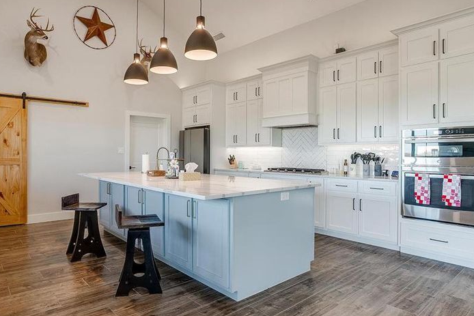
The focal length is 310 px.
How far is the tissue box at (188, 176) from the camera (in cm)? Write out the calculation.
Endpoints: (178, 176), (201, 176)
Actual size ≈ 24.8 cm
Size in pixels = 201 − 178 = 23 px
Depth = focal length × actual size / size in pixels = 310 × 24.8 / 23 = 334.3 cm
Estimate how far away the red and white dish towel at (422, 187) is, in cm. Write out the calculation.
Endpoints: (422, 173), (422, 204)
Actual size ≈ 35.6 cm
Size in pixels = 204 − 173 = 31 px
Depth = focal length × actual size / size in pixels = 310 × 35.6 / 31 = 356.0 cm
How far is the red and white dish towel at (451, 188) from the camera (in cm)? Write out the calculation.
Endpoints: (452, 174), (451, 206)
Actual size ≈ 35.1 cm
Size in pixels = √((452 − 451)² + (206 − 174)²) = 32 px
Depth = focal length × actual size / size in pixels = 310 × 35.1 / 32 = 340.0 cm
